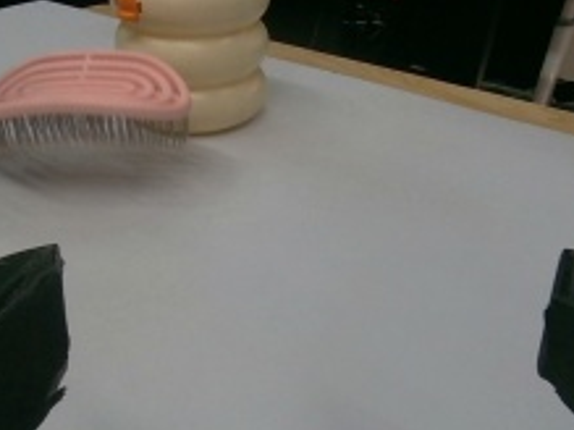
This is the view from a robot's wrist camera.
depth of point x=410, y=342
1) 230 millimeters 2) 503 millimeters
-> 1) 230 millimeters
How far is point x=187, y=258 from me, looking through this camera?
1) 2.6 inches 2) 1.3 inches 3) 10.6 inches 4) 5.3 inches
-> 3) 10.6 inches
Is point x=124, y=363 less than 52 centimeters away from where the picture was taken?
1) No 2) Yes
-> 2) Yes
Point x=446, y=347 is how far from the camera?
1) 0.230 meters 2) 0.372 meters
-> 1) 0.230 meters
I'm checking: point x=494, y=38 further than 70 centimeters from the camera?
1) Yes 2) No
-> 1) Yes
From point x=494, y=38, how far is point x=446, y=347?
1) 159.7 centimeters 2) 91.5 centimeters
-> 1) 159.7 centimeters
